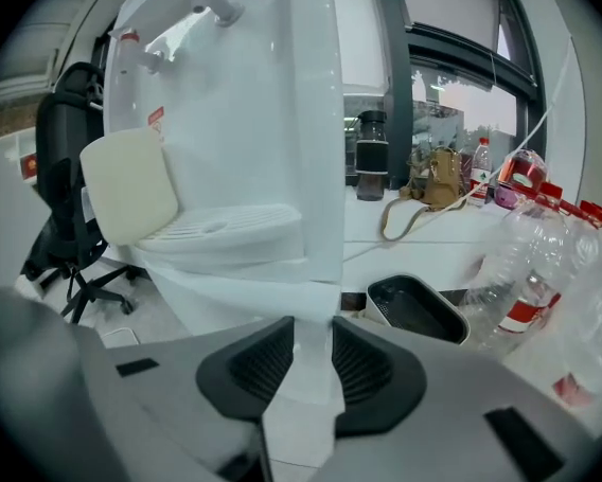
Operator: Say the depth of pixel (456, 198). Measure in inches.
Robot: 12.6 inches
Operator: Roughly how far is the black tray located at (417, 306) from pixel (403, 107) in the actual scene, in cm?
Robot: 66.6 centimetres
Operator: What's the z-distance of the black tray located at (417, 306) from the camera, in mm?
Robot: 366 millimetres
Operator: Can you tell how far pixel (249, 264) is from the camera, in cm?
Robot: 13.3 centimetres
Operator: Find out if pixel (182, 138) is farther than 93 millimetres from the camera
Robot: Yes
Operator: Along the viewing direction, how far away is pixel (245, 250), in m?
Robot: 0.116 metres
